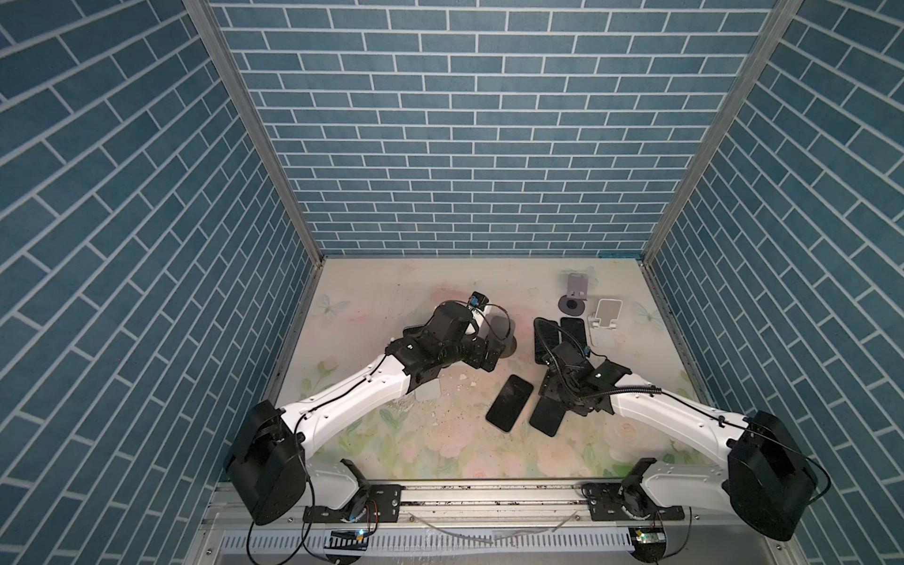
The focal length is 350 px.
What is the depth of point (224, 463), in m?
0.45
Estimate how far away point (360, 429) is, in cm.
85.6
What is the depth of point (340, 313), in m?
1.09
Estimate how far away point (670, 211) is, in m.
1.11
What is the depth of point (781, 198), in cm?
74.2
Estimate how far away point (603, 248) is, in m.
1.26
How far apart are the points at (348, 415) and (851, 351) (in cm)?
84.6
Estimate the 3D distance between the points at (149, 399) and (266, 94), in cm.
72.1
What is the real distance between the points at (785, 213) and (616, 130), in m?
0.43
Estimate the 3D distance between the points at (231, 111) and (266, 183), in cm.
19.6
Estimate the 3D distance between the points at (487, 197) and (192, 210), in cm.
73.9
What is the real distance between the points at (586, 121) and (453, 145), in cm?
35.7
